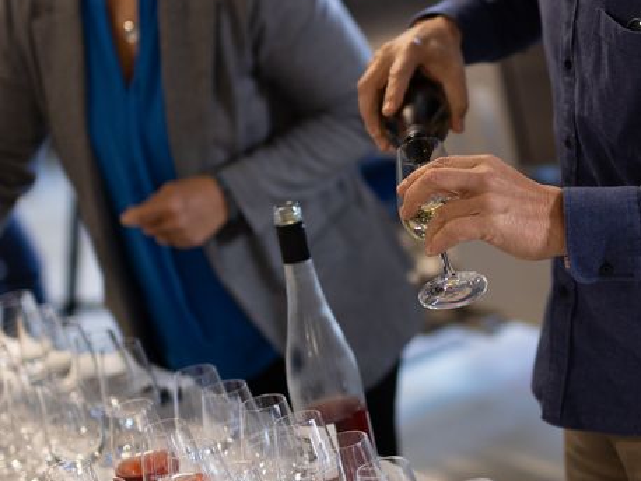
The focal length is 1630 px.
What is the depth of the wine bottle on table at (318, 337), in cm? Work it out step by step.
Endpoints: (280, 205), (336, 432)
True size ≈ 30.8 cm
Apparent size = √((336 − 280)² + (432 − 205)²) = 234 px
Depth = focal length × true size / apparent size = 1630 × 30.8 / 234 = 214.5 cm
